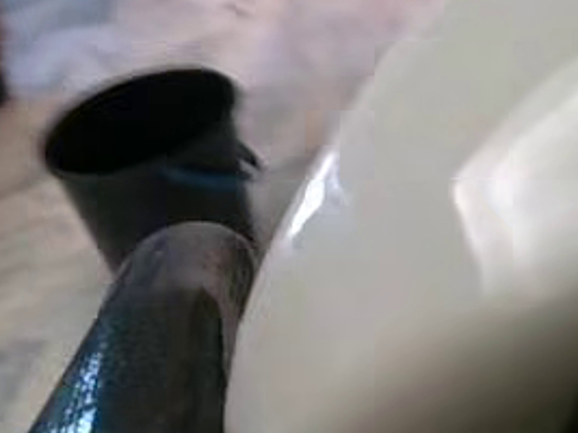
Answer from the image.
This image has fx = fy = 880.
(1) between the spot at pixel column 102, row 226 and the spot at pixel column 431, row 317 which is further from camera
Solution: the spot at pixel column 102, row 226
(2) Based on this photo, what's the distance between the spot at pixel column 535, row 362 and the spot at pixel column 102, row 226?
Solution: ~43.4 inches
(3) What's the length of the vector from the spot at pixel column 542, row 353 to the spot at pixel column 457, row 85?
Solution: ~0.8 inches
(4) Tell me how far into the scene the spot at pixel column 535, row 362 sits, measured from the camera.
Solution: ~2.5 inches
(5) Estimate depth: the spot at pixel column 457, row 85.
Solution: ~2.7 inches
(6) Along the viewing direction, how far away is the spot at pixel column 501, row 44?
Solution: ~2.6 inches
